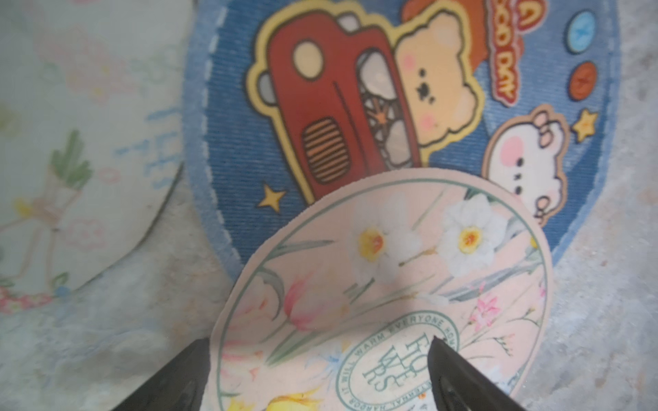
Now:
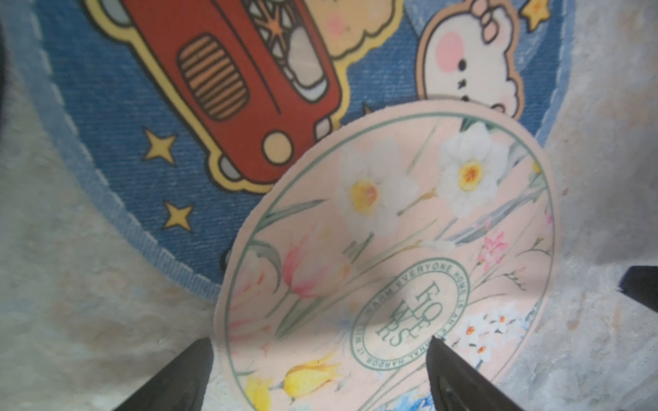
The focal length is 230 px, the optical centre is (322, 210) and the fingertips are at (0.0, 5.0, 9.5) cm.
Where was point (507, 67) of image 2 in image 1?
[556, 168]
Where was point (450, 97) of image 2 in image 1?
[505, 184]
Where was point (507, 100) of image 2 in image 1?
[552, 194]
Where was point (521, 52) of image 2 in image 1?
[568, 157]
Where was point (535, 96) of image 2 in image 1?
[575, 194]
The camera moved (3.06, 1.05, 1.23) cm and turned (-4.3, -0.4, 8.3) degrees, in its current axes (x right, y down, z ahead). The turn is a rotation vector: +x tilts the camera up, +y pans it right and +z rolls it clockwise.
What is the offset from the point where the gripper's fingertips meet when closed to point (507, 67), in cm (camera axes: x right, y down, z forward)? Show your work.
In image 1: (556, 168)
Lens distortion: small
Without the rotation = (556, 168) rotated by (4.3, 0.4, -8.3) degrees = (555, 115)
Shift in x = 555 − 507 = 48 px
Pixels from centre = 555 − 322 = 233 px
Depth = (focal length × move right − pixels from centre × move ahead) ÷ shift = (230 × 3.06 − 233 × 1.23) ÷ 48 = (703.8 − 286.59) ÷ 48 = 417.21 ÷ 48 = 8.7 cm
Right of the camera ≈ 7.0 cm
Down from the camera ≈ -5.1 cm
Offset = (right, down, depth) − fingertips = (7.0, -5.1, 8.7) − (0.0, 5.0, 9.5) = (7.0, -10.1, -0.8) cm
If I closed now, would that point be between the fingertips? no
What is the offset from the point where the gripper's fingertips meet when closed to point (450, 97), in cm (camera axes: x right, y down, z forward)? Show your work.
In image 1: (505, 184)
Lens distortion: small
Without the rotation = (505, 184) rotated by (4.3, 0.4, -8.3) degrees = (503, 139)
Shift in x = 503 − 450 = 53 px
Pixels from centre = 503 − 322 = 181 px
Depth = (focal length × move right − pixels from centre × move ahead) ÷ shift = (230 × 3.06 − 181 × 1.23) ÷ 53 = (703.8 − 222.63) ÷ 53 = 481.17 ÷ 53 = 9.1 cm
Right of the camera ≈ 5.1 cm
Down from the camera ≈ -4.2 cm
Offset = (right, down, depth) − fingertips = (5.1, -4.2, 9.1) − (0.0, 5.0, 9.5) = (5.1, -9.2, -0.4) cm
If I closed now, would that point be between the fingertips? no
